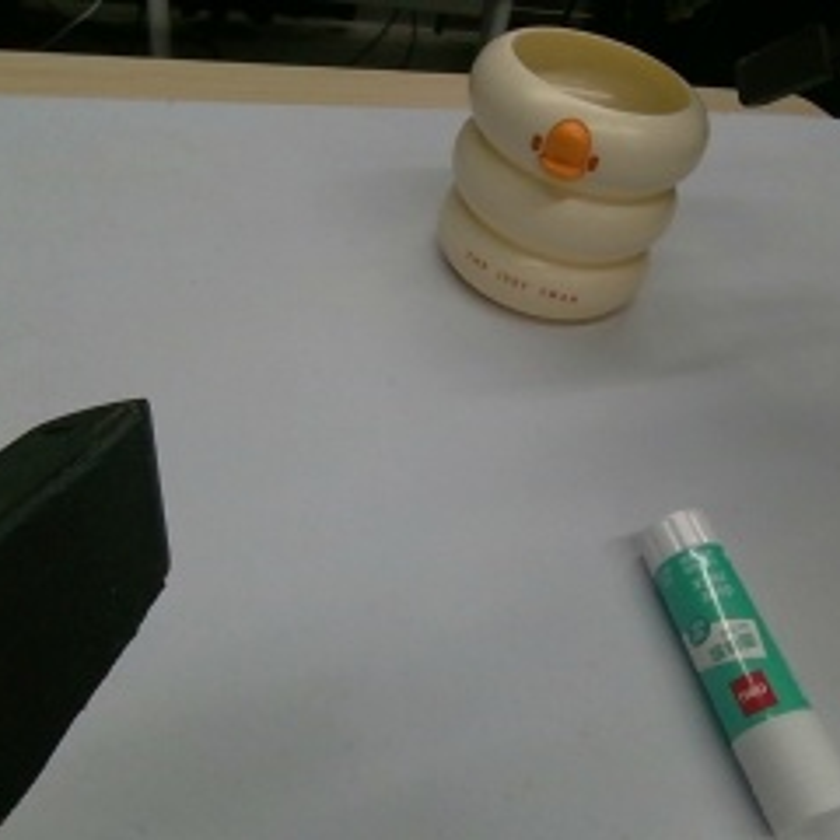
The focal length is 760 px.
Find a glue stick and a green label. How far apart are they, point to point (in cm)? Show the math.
Glue stick: at (761, 705), depth ≈ 21.4 cm
Green label: at (740, 663), depth ≈ 22.2 cm
Difference across the image ≈ 1.0 cm
Depth difference = 22.2 − 21.4 = 0.8 cm
Straight-line distance = √(difference across the image² + depth difference²) = √(1.0² + 0.8²) = 1.3 cm
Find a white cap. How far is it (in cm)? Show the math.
Location: (803, 782)
Edge pixels: (753, 792), (835, 751)
Apparent size = √((835 − 753)² + (792 − 751)²) = 92 px
Physical size ≈ 2.5 cm
Distance = focal length × physical size / apparent size = 760 × 2.5 / 92 = 20.7 cm
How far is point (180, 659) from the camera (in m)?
0.21
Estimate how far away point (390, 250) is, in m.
0.36
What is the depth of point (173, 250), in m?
0.32
